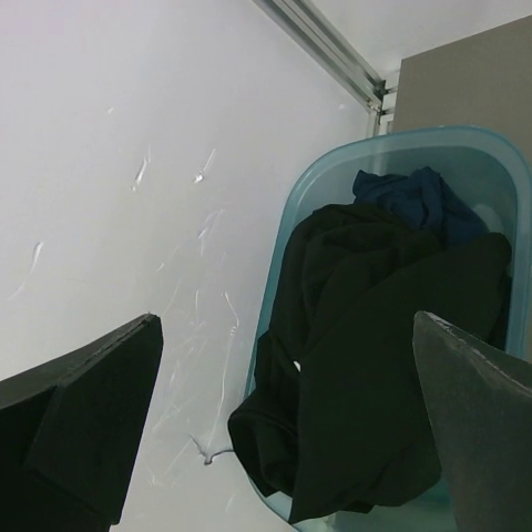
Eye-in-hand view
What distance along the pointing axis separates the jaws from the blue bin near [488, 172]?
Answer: 21.5 centimetres
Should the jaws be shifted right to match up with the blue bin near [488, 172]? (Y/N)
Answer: Y
